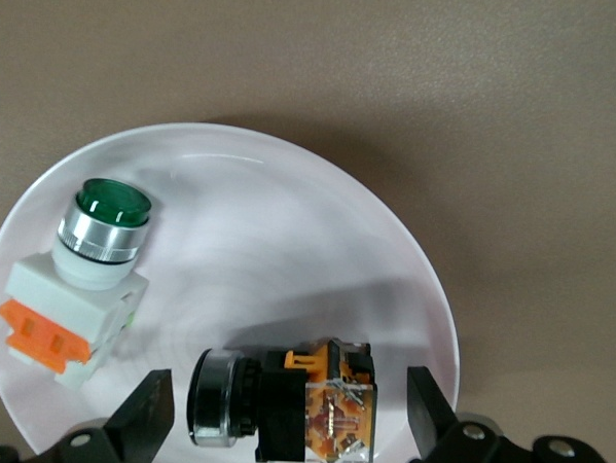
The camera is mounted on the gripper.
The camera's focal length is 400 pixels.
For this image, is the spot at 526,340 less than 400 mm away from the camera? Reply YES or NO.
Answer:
YES
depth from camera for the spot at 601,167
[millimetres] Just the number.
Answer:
134
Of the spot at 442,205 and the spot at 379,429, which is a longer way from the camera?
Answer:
spot at 379,429
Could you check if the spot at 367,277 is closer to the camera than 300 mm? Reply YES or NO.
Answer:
YES
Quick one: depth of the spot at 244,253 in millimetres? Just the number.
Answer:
157
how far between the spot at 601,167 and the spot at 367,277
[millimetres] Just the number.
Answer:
90
